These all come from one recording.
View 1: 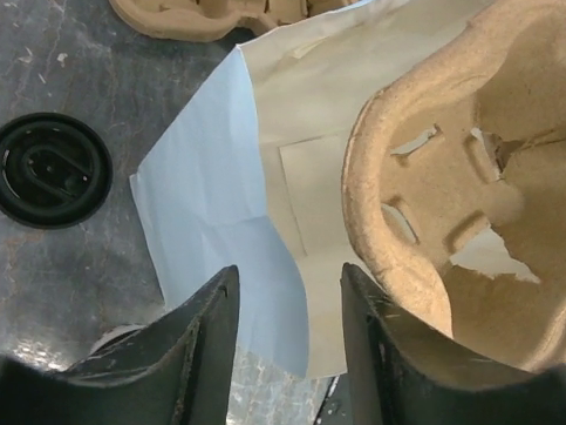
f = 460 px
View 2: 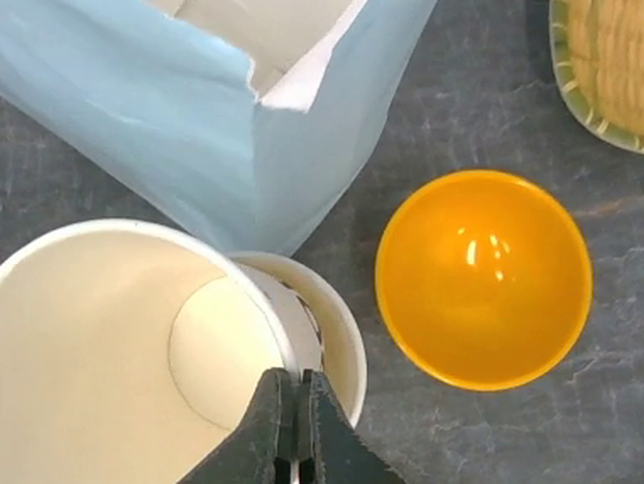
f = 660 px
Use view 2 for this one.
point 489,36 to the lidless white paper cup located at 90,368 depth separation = 0.231 metres
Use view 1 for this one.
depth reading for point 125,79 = 0.386 metres
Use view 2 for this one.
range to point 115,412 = 0.196 metres
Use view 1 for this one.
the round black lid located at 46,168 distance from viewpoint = 0.342 metres
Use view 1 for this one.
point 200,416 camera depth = 0.085 metres
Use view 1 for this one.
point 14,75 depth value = 0.352 metres
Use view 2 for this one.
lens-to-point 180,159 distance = 0.201 metres
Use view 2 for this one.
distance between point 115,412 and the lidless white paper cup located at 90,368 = 0.016 metres
